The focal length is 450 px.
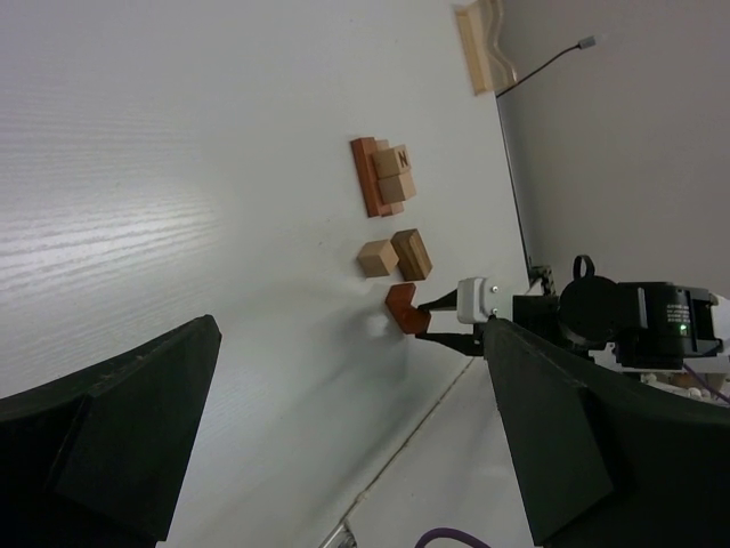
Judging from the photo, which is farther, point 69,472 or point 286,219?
point 286,219

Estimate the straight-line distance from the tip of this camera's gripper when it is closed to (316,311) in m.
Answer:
0.28

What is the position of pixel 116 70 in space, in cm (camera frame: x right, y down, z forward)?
(-16.7, -13.5, 29.2)

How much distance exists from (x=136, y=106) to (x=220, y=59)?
9.5 centimetres

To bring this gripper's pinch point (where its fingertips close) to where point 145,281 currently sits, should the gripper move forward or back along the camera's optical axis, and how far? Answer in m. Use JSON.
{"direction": "forward", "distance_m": 0.145}

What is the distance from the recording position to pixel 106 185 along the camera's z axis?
280mm

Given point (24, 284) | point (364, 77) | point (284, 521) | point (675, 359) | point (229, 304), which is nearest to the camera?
point (24, 284)

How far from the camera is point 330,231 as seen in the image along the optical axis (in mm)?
457

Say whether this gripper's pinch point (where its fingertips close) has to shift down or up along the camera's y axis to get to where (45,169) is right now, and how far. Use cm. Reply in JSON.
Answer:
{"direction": "up", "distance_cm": 7.8}

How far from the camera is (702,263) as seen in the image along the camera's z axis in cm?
100.2

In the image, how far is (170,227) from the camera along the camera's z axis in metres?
0.31

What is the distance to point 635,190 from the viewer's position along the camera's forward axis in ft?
3.40

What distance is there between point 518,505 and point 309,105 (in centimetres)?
77.3

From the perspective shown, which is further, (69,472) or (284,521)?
(284,521)

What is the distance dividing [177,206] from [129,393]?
0.821 ft

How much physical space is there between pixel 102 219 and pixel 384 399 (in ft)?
1.13

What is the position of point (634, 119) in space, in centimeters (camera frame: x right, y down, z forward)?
(60.3, -35.2, 100.5)

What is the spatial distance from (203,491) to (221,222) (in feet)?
0.65

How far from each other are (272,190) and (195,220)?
8.6 centimetres

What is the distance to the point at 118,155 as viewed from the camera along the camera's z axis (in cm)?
28.7

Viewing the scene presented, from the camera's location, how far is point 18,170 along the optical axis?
24.2cm

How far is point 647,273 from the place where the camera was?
107.2cm

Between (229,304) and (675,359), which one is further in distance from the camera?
(675,359)

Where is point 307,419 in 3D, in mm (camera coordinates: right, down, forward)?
(-56, 132, 406)

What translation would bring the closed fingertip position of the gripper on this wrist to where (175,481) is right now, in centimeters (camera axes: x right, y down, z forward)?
(-4.5, 3.7, -3.1)

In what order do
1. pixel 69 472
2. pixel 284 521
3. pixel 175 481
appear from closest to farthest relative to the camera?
pixel 69 472 < pixel 175 481 < pixel 284 521

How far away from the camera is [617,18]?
97.7 centimetres
